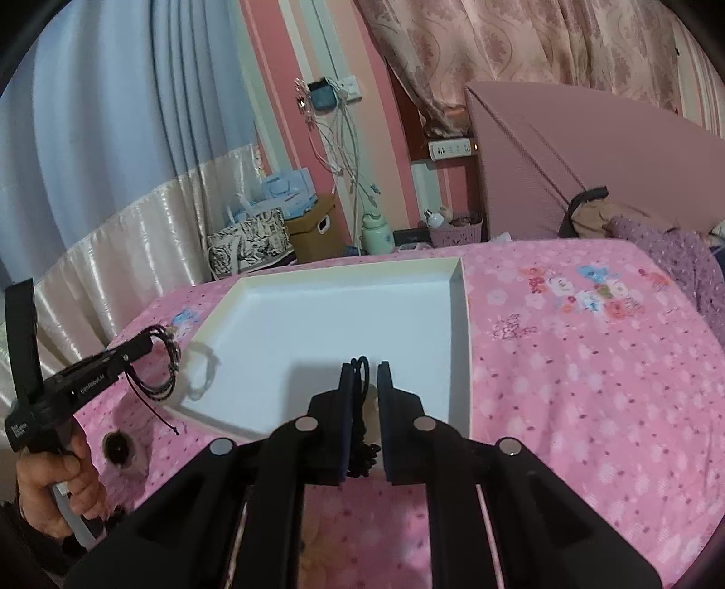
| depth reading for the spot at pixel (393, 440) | 71mm |
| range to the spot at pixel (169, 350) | 208mm |
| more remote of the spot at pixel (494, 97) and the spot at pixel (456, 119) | the spot at pixel (456, 119) |
